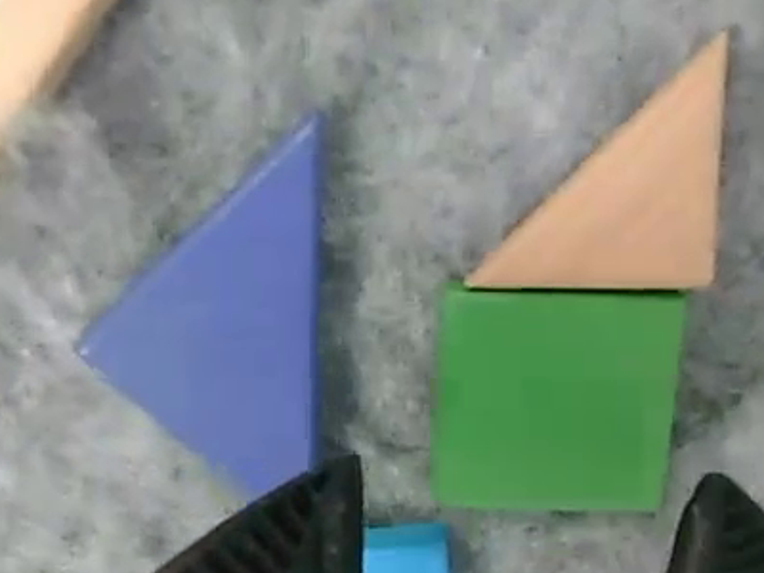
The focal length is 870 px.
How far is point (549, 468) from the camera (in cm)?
13.2
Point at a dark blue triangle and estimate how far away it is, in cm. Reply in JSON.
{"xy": [232, 318], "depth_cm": 12.5}
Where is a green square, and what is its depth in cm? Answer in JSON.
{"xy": [558, 398], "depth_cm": 12.9}
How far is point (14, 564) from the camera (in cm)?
14.8
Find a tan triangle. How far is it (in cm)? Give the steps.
Location: (638, 197)
Edge pixels: (593, 153), (712, 277)
Size in the image = sqrt((712 - 593)^2 + (277 - 153)^2) = 172 px
Actual size ≈ 2.5 cm
Distance from the camera = focal length * actual size / size in the image = 870 * 2.5 / 172 = 12.6 cm
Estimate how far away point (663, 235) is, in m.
0.122
